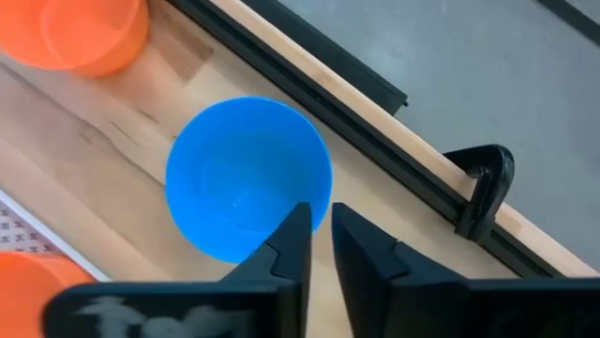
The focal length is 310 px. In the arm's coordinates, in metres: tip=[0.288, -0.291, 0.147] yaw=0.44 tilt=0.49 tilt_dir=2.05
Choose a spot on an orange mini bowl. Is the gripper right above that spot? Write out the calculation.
Orange mini bowl: at (36, 275)
Going straight down, the gripper lands at: (315, 213)
Offset right in the image ≈ -0.209 m
Offset up in the image ≈ -0.047 m
Image right, in the arm's axes = (cos(yaw), sin(yaw)) = (cos(0.44), sin(0.44)) = (0.905, 0.426)
Image up, in the arm's axes = (-sin(yaw), cos(yaw)) = (-0.426, 0.905)
Move = offset right * image right + offset up * image up = -0.209 * (0.905, 0.426) + (-0.047) * (-0.426, 0.905) = (-0.169, -0.132) m
Goal = tip + move = (0.288, -0.291) + (-0.169, -0.132) = (0.119, -0.423) m
Length of the move = sqrt((-0.169)^2 + (-0.132)^2) = 0.214 m
Lined up (within 0.02 m)? 0.214 >= 0.02, so no
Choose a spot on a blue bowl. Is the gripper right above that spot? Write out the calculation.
Blue bowl: at (248, 165)
Going straight down, the gripper lands at: (315, 213)
Offset right in the image ≈ -0.056 m
Offset up in the image ≈ 0.040 m
Image right, in the arm's axes = (cos(yaw), sin(yaw)) = (cos(0.44), sin(0.44)) = (0.905, 0.426)
Image up, in the arm's axes = (-sin(yaw), cos(yaw)) = (-0.426, 0.905)
Move = offset right * image right + offset up * image up = -0.056 * (0.905, 0.426) + 0.040 * (-0.426, 0.905) = (-0.068, 0.012) m
Goal = tip + move = (0.288, -0.291) + (-0.068, 0.012) = (0.220, -0.279) m
Length of the move = sqrt((-0.068)^2 + 0.012^2) = 0.069 m
Lined up (within 0.02 m)? 0.069 >= 0.02, so no
